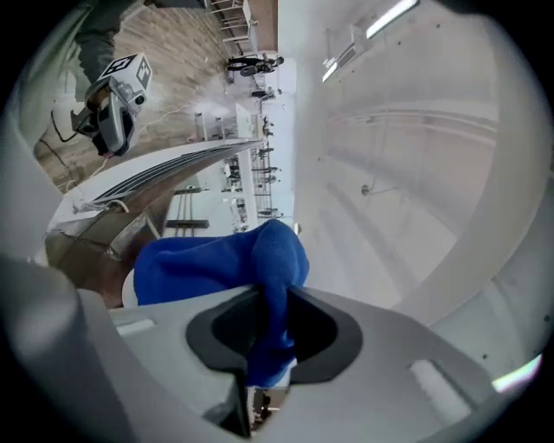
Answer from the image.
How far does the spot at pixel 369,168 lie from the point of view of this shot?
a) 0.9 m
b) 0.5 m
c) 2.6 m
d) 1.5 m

c

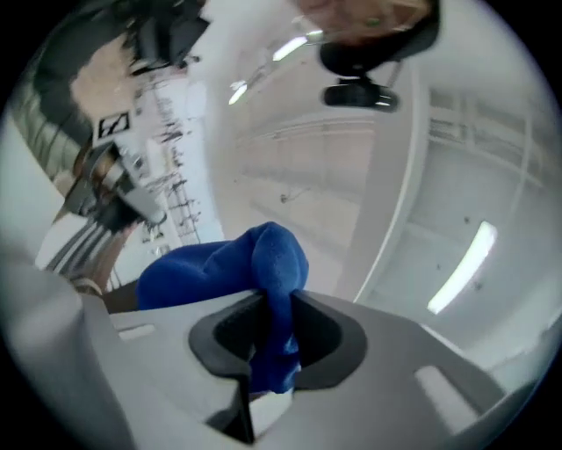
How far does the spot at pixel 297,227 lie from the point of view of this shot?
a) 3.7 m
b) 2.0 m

a

